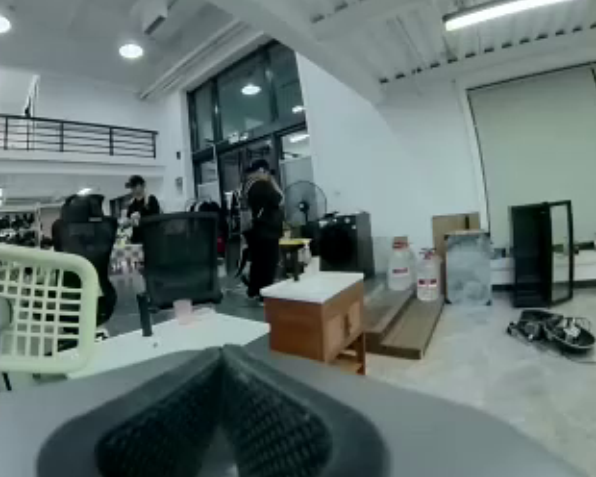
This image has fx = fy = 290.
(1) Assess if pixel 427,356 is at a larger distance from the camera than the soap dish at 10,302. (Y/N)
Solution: Y
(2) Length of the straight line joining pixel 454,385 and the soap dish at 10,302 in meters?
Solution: About 2.31 metres
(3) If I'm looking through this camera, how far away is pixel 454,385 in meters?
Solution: About 1.83 metres
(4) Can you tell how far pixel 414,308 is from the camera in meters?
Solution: About 3.12 metres
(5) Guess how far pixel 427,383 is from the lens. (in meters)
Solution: About 1.91 metres
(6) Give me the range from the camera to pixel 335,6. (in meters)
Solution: About 2.05 metres
